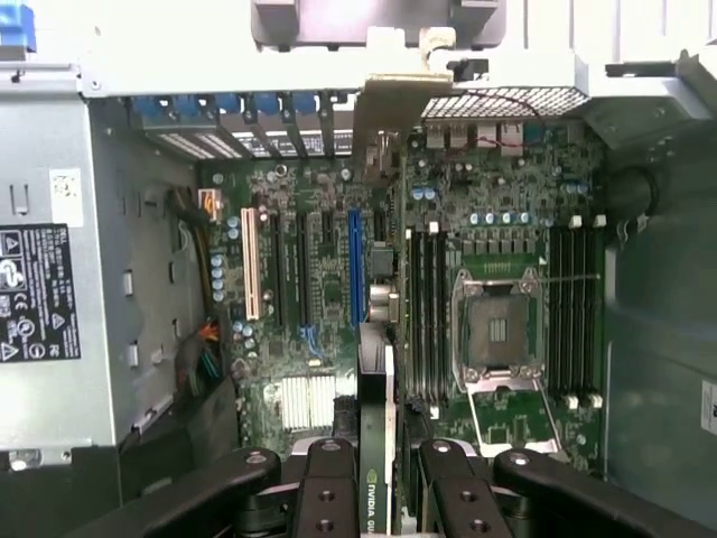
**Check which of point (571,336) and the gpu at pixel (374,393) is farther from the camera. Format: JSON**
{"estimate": "point (571,336)"}

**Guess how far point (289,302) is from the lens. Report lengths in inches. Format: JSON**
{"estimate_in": 14.0}

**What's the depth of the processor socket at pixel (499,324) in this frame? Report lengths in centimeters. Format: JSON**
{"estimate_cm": 36.3}

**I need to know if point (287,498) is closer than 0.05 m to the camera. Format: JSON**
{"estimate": false}

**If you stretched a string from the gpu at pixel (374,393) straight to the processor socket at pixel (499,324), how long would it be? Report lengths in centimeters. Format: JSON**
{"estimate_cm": 26.3}

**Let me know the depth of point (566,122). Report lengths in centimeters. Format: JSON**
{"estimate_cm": 32.8}

